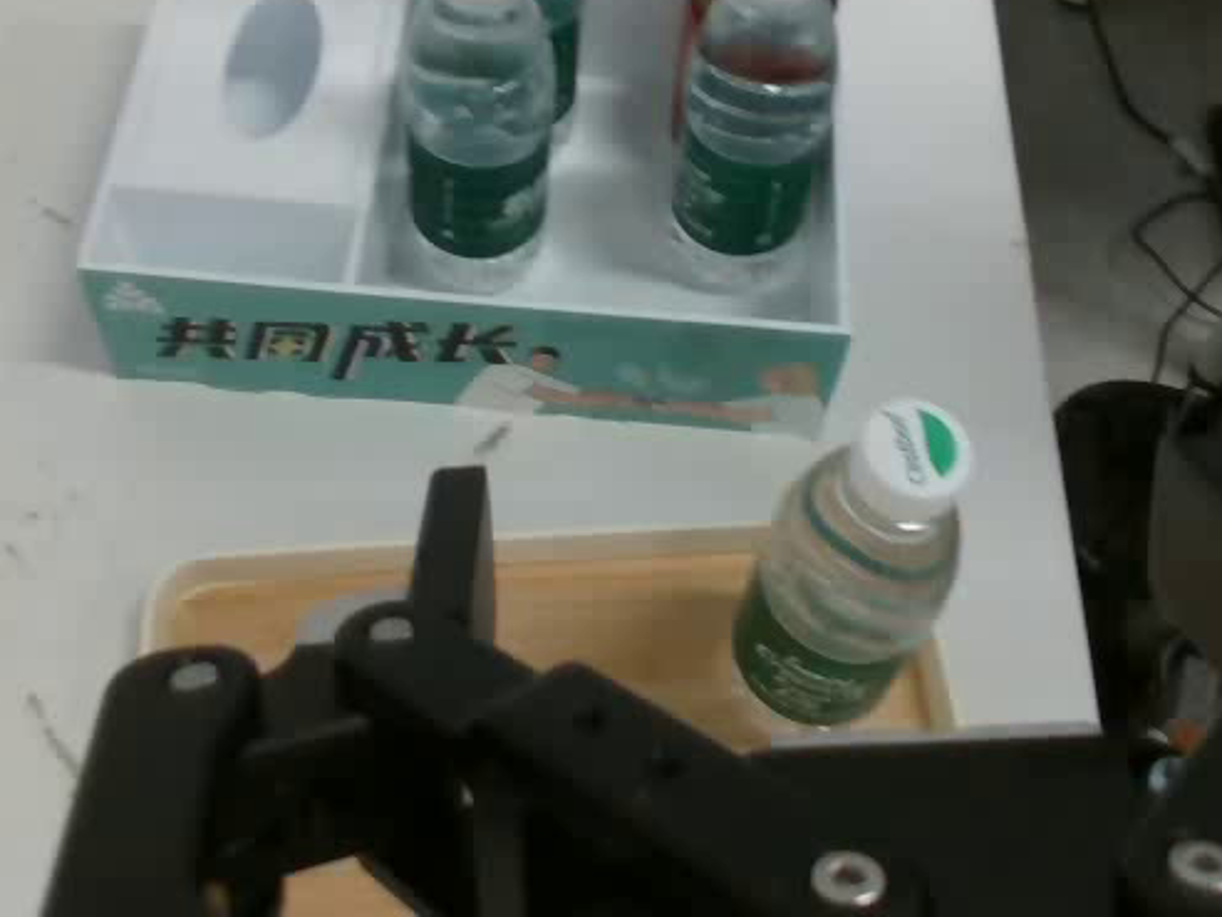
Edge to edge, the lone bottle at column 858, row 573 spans 2.3 inches.
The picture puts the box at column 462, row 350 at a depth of 23.6 inches.
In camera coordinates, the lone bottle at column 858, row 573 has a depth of 17.6 inches.
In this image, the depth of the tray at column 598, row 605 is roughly 22.9 inches.
